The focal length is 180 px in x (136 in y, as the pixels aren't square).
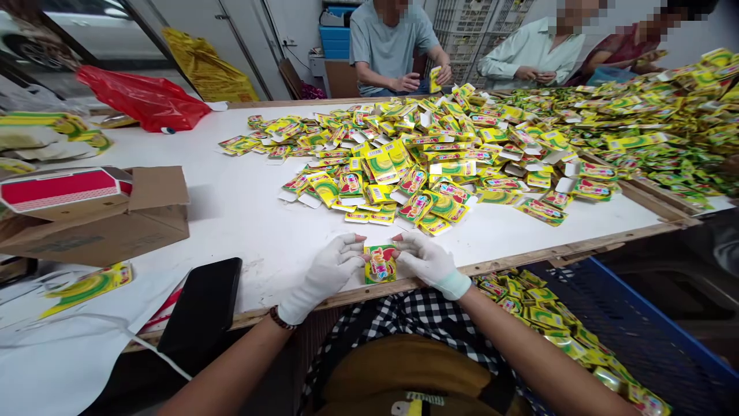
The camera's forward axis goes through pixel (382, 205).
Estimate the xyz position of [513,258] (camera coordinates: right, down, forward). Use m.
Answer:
(0.253, 0.135, 0.355)

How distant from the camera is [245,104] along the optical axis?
91.3cm

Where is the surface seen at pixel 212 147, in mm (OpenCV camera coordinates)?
(-612, -279, 660)

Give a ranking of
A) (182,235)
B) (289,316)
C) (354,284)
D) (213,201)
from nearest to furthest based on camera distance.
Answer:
(289,316) < (354,284) < (182,235) < (213,201)

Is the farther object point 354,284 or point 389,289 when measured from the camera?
point 354,284

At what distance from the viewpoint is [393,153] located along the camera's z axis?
46.1cm

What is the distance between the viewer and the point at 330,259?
279 mm

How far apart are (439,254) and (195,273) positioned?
42.8cm

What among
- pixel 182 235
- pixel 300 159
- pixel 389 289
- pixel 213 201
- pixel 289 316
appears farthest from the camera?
pixel 300 159

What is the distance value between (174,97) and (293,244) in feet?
3.125

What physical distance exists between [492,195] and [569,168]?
0.893ft

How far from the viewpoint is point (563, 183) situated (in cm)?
50.6

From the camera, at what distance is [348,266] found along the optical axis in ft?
0.928

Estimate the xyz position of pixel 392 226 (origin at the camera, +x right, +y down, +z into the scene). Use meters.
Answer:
(0.022, 0.062, 0.427)

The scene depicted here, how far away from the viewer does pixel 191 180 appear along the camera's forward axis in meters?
0.536

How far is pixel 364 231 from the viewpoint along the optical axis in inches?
16.53

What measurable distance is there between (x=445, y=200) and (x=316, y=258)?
1.004ft

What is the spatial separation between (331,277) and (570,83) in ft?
7.995

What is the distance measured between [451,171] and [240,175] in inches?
23.96

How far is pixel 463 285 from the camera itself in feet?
0.874

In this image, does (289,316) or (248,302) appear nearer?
(289,316)

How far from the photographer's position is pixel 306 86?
1.985 m

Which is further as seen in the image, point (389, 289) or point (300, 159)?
point (300, 159)
